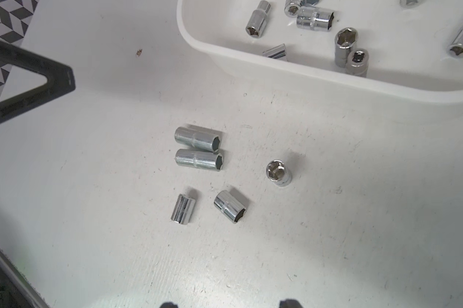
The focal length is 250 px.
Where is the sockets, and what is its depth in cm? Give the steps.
Location: (198, 152)
Edge pixels: (175, 156), (222, 162)
Apparent size = √((222 - 175)² + (162 - 156)²) = 47 px
Physical size ≈ 4.8 cm
Depth = focal length · physical size / apparent size = 250 · 4.8 / 47 = 25.5 cm
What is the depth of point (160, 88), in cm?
28.7
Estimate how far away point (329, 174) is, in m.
0.197
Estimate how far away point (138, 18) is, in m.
0.327
